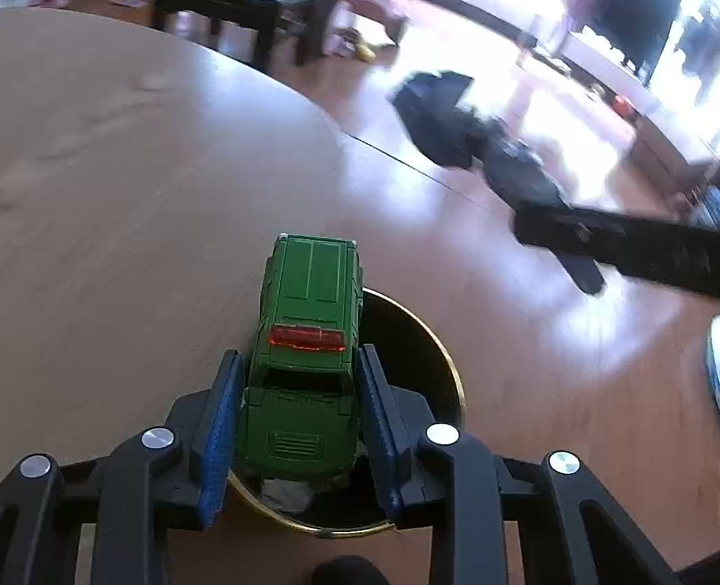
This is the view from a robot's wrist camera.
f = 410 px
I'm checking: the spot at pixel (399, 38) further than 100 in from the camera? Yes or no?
no
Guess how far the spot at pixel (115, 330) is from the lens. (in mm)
approx. 137 mm
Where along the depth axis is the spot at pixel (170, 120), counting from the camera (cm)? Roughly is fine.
approx. 21 cm
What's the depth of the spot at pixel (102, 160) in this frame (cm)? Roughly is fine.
approx. 18 cm
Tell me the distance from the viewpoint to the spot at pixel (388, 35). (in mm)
approx. 1556 mm
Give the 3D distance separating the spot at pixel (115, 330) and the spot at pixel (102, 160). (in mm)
approx. 104 mm
